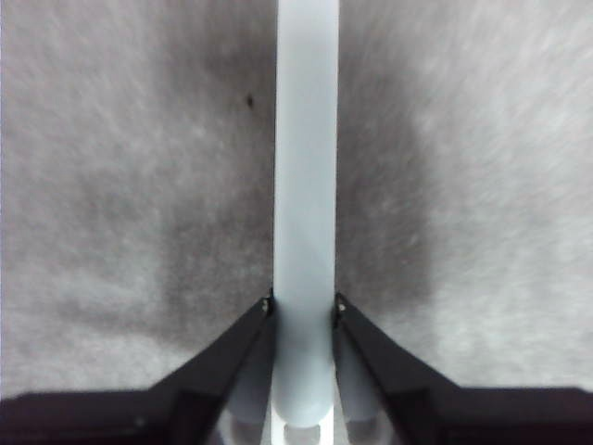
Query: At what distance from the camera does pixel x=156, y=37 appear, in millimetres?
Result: 154 mm.
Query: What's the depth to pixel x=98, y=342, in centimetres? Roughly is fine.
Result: 14 cm.
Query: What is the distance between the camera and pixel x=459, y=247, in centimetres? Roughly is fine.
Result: 16 cm.
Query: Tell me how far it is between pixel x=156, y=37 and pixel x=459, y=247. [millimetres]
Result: 135 mm.
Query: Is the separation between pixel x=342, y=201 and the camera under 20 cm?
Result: Yes.
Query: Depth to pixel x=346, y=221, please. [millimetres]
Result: 153 mm.
